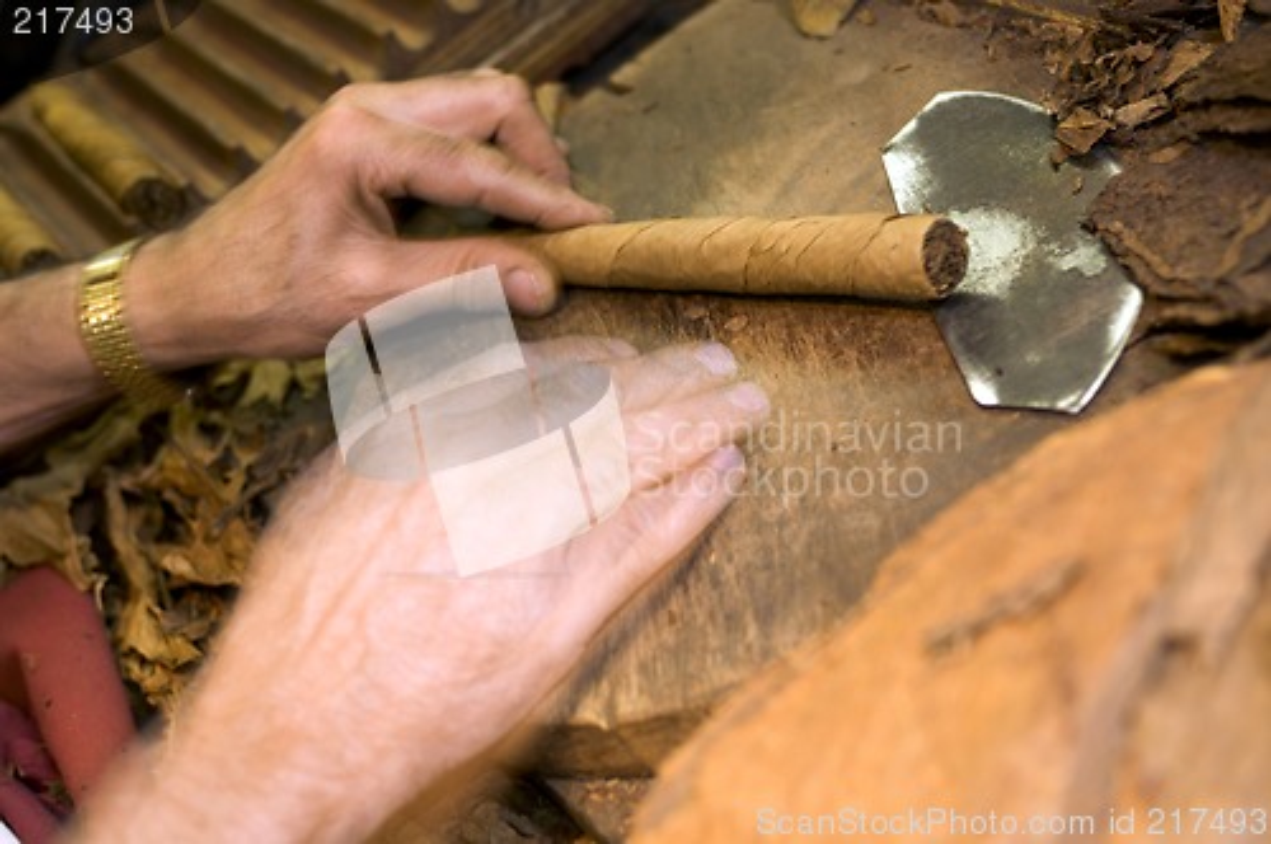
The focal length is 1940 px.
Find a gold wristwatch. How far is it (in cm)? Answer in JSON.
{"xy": [115, 331], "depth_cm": 68.8}
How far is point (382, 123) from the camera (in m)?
0.654
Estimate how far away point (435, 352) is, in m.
0.640
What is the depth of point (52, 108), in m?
0.862
